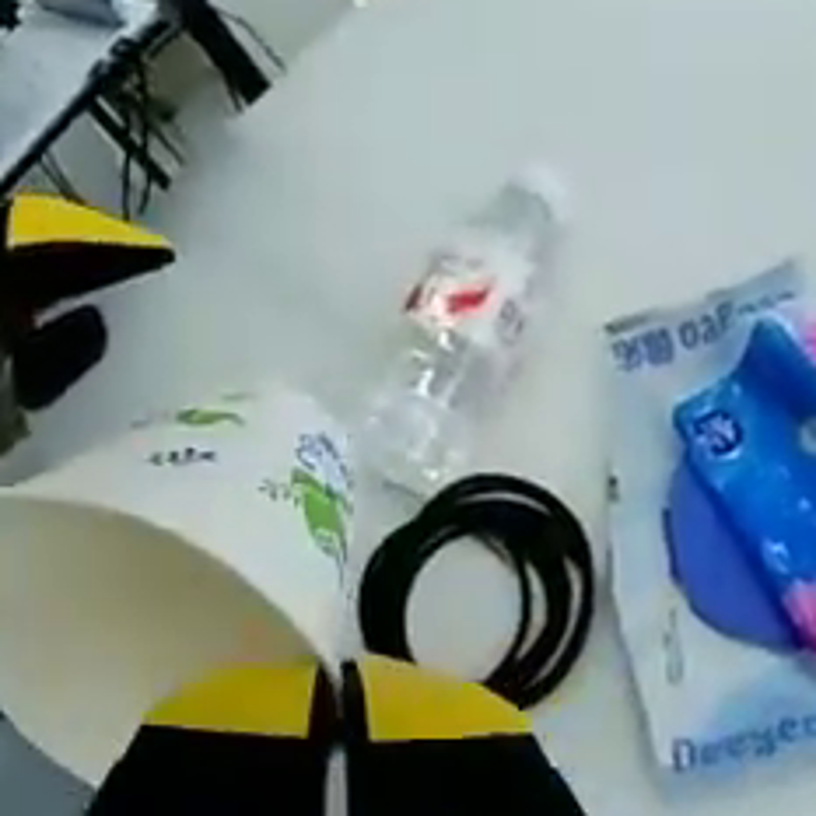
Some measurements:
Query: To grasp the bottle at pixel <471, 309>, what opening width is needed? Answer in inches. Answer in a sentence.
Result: Side to side, the width of the bottle at pixel <471, 309> is about 2.3 inches.
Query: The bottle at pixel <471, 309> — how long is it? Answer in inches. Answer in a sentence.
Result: End to end, the bottle at pixel <471, 309> spans about 7.0 inches.
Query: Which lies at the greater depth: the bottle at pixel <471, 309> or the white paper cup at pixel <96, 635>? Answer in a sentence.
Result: Out of the bottle at pixel <471, 309> and the white paper cup at pixel <96, 635>, the one further from the camera is the bottle.
